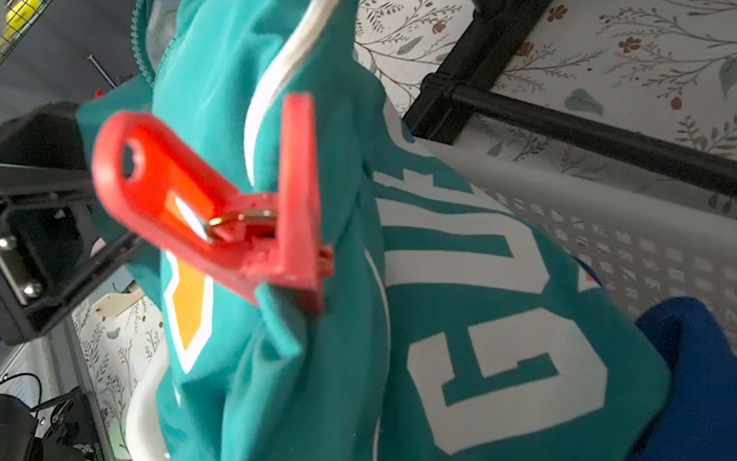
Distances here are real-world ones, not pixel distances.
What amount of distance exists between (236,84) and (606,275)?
249mm

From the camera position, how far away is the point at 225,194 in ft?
0.25

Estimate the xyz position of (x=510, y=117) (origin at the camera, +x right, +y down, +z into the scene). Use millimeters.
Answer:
(103, -82, 401)

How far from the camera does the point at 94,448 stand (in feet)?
1.69

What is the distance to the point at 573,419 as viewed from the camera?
146 mm

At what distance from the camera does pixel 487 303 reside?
143 millimetres

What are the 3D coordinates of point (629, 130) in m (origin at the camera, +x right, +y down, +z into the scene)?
(0.177, -0.068, 0.384)

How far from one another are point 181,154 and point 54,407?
640 mm

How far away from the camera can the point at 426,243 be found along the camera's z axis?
144 millimetres

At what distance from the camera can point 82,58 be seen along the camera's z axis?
606mm

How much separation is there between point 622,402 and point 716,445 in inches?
1.50

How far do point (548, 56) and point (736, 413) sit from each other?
12.92 inches

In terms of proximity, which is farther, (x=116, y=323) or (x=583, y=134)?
(x=116, y=323)

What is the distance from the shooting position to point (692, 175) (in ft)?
1.06

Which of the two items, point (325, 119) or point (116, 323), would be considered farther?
point (116, 323)

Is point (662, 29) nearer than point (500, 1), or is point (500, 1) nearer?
point (662, 29)

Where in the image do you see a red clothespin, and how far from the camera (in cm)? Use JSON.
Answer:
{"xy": [216, 204], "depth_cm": 7.4}

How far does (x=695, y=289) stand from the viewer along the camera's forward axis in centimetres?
25.5
